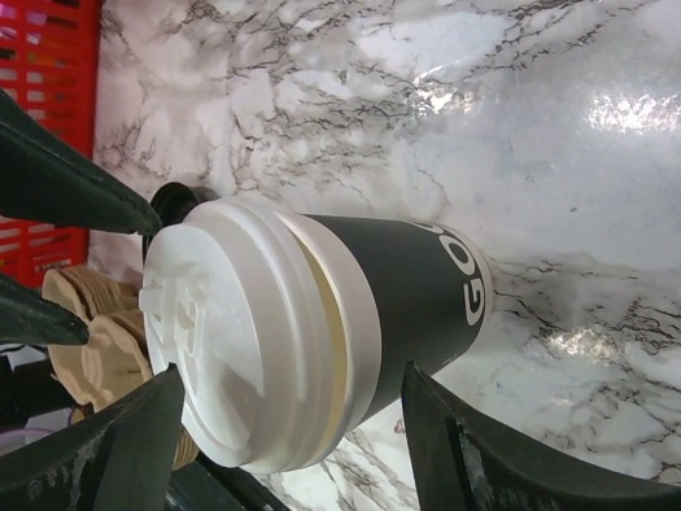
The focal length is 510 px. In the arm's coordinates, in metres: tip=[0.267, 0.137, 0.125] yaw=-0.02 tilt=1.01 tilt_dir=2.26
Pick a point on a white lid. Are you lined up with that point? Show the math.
White lid: pixel (228, 301)
Where the gripper would land if lowered straight down: (291, 381)
Offset right in the image ≈ -0.006 m
Offset up in the image ≈ 0.025 m
Image right, in the arm's axes = (cos(yaw), sin(yaw)) = (cos(-0.02), sin(-0.02)) = (1.000, -0.020)
Image up, in the arm's axes = (-sin(yaw), cos(yaw)) = (0.020, 1.000)
Move = offset right × image right + offset up × image up = -0.006 × (1.000, -0.020) + 0.025 × (0.020, 1.000) = (-0.005, 0.025) m
Target = tip + move = (0.267, 0.137) + (-0.005, 0.025) = (0.262, 0.162) m
Length of the move = √((-0.005)² + 0.025²) = 0.025 m
Lined up (within 0.02 m)? 0.025 ≥ 0.02, so no
